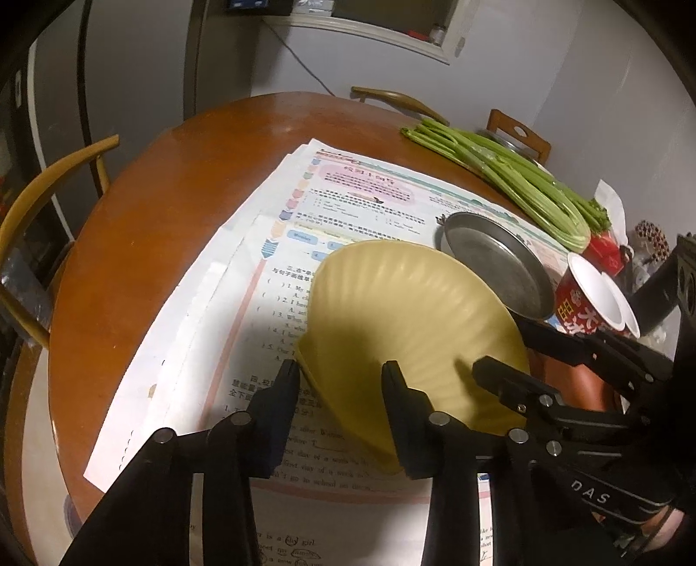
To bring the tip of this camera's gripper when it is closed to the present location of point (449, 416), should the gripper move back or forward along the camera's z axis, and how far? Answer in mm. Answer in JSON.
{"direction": "back", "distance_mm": 53}

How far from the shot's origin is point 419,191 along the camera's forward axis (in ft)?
0.968

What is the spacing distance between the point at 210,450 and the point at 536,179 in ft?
1.826

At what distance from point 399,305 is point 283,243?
92mm

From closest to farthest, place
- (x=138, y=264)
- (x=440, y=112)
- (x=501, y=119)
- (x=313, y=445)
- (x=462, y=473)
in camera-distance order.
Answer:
(x=462, y=473) → (x=313, y=445) → (x=138, y=264) → (x=501, y=119) → (x=440, y=112)

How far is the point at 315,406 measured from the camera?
0.128m

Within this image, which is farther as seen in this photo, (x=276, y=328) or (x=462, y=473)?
(x=276, y=328)

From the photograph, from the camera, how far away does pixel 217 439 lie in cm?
6.5

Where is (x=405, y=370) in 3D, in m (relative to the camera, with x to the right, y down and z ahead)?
(0.036, 0.042, 0.149)

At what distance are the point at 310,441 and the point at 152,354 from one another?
9.8cm

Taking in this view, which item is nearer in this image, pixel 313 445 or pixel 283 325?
pixel 313 445

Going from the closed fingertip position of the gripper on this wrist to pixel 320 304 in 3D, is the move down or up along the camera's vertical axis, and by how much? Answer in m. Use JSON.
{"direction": "up", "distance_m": 0.031}

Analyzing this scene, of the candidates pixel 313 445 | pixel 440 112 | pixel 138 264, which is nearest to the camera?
pixel 313 445

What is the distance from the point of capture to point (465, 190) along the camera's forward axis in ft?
1.108

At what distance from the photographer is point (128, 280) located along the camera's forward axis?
139 mm

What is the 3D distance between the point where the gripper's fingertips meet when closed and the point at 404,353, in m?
0.045

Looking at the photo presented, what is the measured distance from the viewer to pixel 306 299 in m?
0.165

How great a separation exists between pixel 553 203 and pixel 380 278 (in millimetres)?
422

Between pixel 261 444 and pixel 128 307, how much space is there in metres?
0.131

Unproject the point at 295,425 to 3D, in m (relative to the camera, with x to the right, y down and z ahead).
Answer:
(-0.023, 0.062, 0.119)

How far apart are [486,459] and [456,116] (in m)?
1.561

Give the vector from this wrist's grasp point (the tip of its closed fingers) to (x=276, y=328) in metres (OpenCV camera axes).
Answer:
(-0.037, -0.017, 0.018)

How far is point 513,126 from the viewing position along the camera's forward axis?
91.7 centimetres

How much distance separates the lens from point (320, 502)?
0.098 m

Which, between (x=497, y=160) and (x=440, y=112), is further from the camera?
(x=440, y=112)

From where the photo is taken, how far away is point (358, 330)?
15.3 cm

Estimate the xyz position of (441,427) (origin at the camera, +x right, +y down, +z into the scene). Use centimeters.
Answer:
(3.1, 4.0, 7.2)
